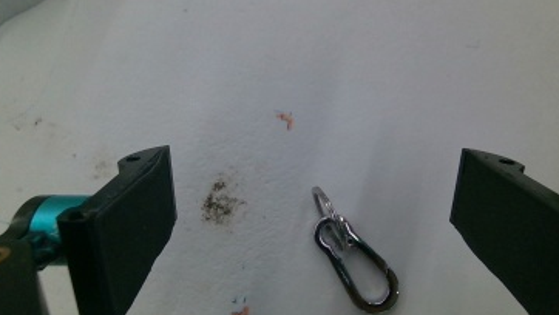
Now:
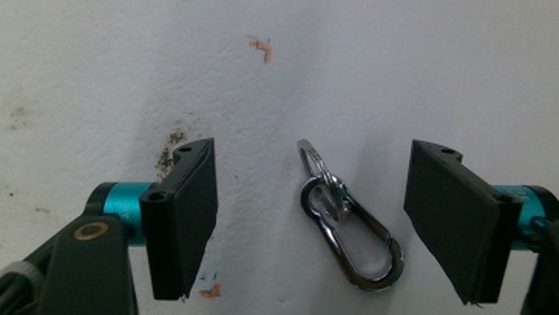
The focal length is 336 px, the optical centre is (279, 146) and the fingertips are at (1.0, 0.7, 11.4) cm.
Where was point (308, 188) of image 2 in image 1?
[320, 226]
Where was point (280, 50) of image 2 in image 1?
[299, 120]
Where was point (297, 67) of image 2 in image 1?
[312, 132]
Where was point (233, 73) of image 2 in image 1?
[264, 137]
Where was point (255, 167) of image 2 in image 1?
[279, 209]
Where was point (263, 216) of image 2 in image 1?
[285, 250]
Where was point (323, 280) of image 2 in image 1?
[334, 304]
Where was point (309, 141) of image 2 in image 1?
[320, 187]
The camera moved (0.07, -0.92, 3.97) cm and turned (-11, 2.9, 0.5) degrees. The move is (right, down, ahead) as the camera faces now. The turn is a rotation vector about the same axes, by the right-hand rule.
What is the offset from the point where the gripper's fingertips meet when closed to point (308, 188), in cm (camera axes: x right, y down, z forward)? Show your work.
Same point in image 1: (320, 226)
Lens distortion: small
With the camera's turn undone = (320, 226) rotated by (11, -2.9, -0.5) degrees = (302, 160)
Shift in y = 160 - 188 = -28 px
Pixels from centre = 160 - 146 = 14 px
Depth = (focal length × move down - pixels from centre × move ahead) / shift = (336 × (-0.92) - 14 × 3.97) / (-28) = (-309.12 - 55.58) / (-28) = -364.7 / (-28) = 13.0 cm
Right of the camera = (x - centre x) × depth / focal length = (308 - 279) × 13.0 / 336 = 1.1 cm
Down from the camera = (y - centre y) × depth / focal length = (188 - 146) × 13.0 / 336 = 1.6 cm
Offset = (right, down, depth) - fingertips = (1.1, 1.6, 13.0) - (1.0, 0.7, 11.4) = (0.1, 0.9, 1.6) cm
If I closed now, would that point be between the fingertips? maybe
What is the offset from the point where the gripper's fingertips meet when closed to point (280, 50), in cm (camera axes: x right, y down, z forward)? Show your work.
Same point in image 1: (299, 120)
Lens distortion: small
With the camera's turn undone = (299, 120) rotated by (11, -2.9, -0.5) degrees = (282, 53)
Shift in y = 53 - 50 = 3 px, too small to triangulate
Depth by eye ≈ 13.2 cm
Right of the camera = (x - centre x) × depth / focal length = (280 - 279) × 13.2 / 336 = 0.0 cm
Down from the camera = (y - centre y) × depth / focal length = (50 - 146) × 13.2 / 336 = -3.8 cm
Offset = (right, down, depth) - fingertips = (0.0, -3.8, 13.2) - (1.0, 0.7, 11.4) = (-1.0, -4.5, 1.8) cm
If I closed now, would that point be between the fingertips? no
